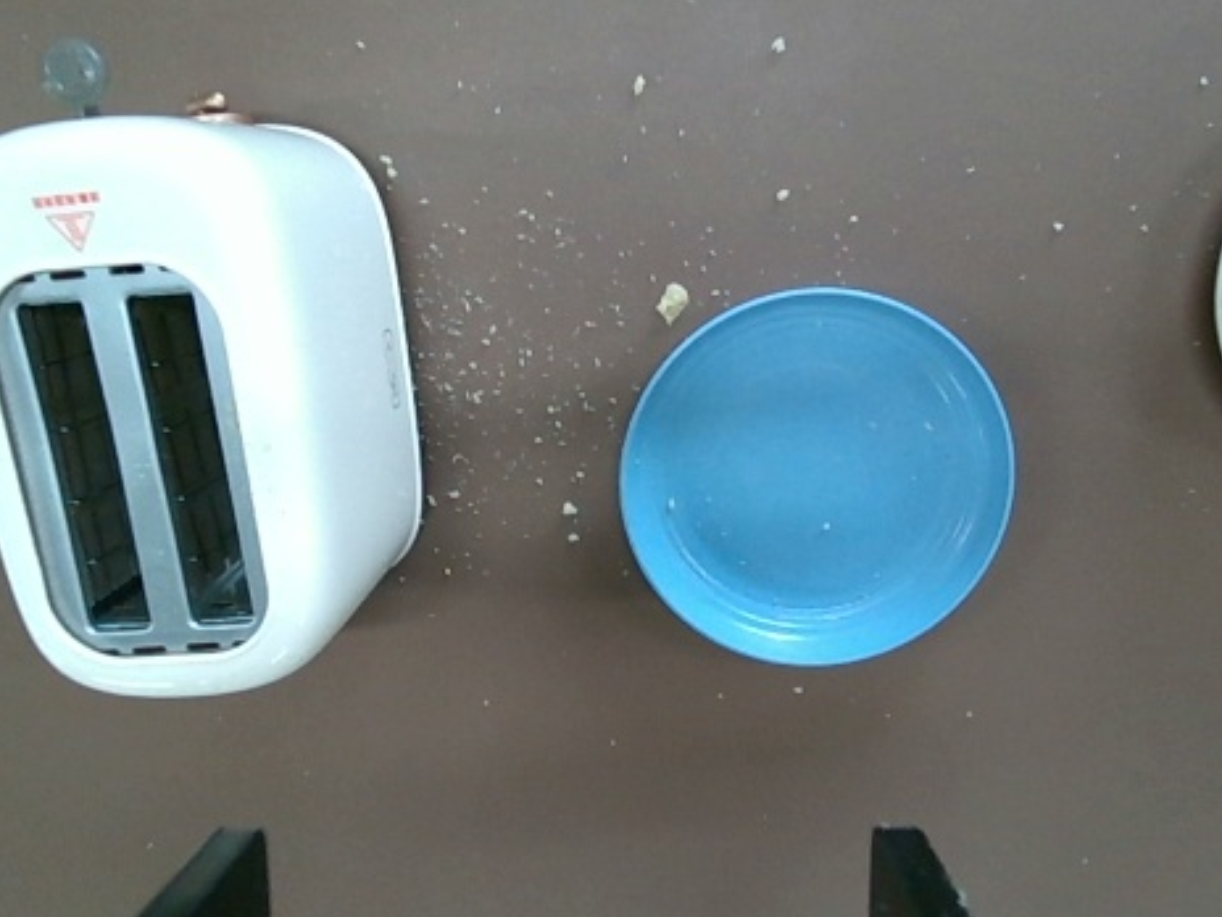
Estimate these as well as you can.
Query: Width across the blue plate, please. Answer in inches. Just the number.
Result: 8
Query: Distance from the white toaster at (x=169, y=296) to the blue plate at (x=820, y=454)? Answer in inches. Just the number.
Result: 12
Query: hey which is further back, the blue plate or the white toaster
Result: blue plate
